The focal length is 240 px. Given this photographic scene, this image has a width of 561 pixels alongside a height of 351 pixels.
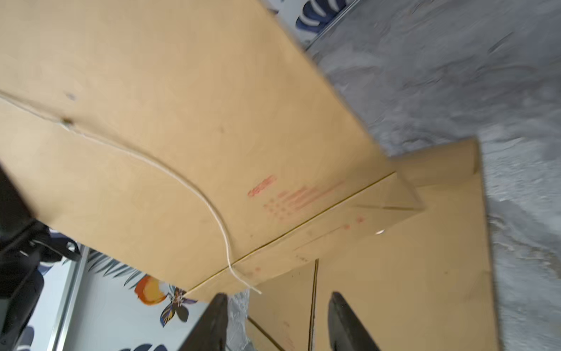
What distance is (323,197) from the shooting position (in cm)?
14.9

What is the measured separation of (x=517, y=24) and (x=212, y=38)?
32.6 cm

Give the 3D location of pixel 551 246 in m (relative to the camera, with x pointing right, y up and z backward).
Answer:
(0.224, -0.054, -0.199)

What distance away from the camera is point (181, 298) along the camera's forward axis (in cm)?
72.9

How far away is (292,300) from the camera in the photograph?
462 mm

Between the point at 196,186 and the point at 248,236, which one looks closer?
the point at 196,186

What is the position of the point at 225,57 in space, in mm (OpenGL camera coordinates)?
(-22, 45, -95)

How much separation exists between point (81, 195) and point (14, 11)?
0.114 m

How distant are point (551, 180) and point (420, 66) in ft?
0.635

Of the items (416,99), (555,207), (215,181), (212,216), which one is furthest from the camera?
(416,99)

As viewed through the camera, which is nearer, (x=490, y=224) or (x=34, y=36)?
(x=34, y=36)

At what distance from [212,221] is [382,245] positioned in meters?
0.245

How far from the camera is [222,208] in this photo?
16.6cm

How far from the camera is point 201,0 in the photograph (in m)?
0.082

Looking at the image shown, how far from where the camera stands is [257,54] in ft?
0.307

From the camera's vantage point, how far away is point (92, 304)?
61.4cm

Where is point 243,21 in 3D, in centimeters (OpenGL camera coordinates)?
(-1.4, 5.3, -8.6)

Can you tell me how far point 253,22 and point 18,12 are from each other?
9.4 centimetres

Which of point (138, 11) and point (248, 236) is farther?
point (248, 236)

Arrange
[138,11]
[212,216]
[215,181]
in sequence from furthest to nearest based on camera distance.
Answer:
[212,216] > [215,181] > [138,11]

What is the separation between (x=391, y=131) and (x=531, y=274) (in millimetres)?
205

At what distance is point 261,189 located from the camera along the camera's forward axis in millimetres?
149

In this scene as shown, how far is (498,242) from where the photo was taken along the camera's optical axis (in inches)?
8.91
